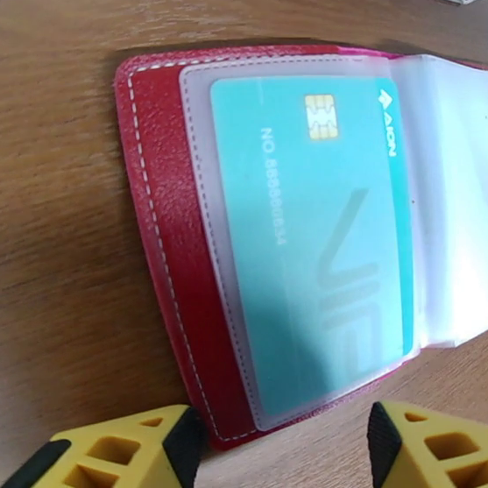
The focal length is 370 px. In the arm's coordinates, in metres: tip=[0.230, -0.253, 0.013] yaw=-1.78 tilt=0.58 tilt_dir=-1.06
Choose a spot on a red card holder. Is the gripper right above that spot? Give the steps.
Red card holder: at (159, 218)
Spot straight below the gripper: (293, 409)
Offset right in the picture ≈ -0.032 m
Offset up in the picture ≈ 0.053 m
Picture right, in the arm's axes = (cos(yaw), sin(yaw)) = (cos(-1.78), sin(-1.78)) = (-0.208, -0.978)
Picture up, in the arm's axes = (-sin(yaw), cos(yaw)) = (0.978, -0.208)
Move = offset right * picture right + offset up * picture up = -0.032 * (-0.208, -0.978) + 0.053 * (0.978, -0.208) = (0.058, 0.020) m
Goal = tip + move = (0.230, -0.253) + (0.058, 0.020) = (0.288, -0.233) m
Length of the move = sqrt(0.058^2 + 0.020^2) = 0.061 m
Lined up (within 0.02 m)? 0.061 >= 0.02, so no
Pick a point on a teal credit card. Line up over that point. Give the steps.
Teal credit card: at (312, 236)
Spot straight below the gripper: (293, 409)
Offset right in the picture ≈ 0.004 m
Offset up in the picture ≈ 0.048 m
Picture right, in the arm's axes = (cos(yaw), sin(yaw)) = (cos(-1.78), sin(-1.78)) = (-0.208, -0.978)
Picture up, in the arm's axes = (-sin(yaw), cos(yaw)) = (0.978, -0.208)
Move = offset right * picture right + offset up * picture up = 0.004 * (-0.208, -0.978) + 0.048 * (0.978, -0.208) = (0.046, -0.014) m
Goal = tip + move = (0.230, -0.253) + (0.046, -0.014) = (0.276, -0.267) m
Length of the move = sqrt(0.046^2 + (-0.014)^2) = 0.048 m
Lined up already (within 0.02 m)? 0.048 >= 0.02, so no
